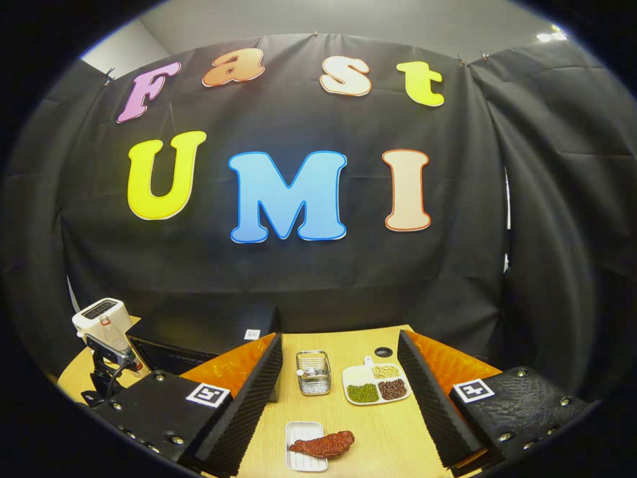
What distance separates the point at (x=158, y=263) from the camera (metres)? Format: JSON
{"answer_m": 0.628}
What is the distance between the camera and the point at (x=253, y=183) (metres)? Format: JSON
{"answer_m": 0.635}
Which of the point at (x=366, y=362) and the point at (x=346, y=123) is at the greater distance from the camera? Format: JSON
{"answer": "point at (x=346, y=123)"}
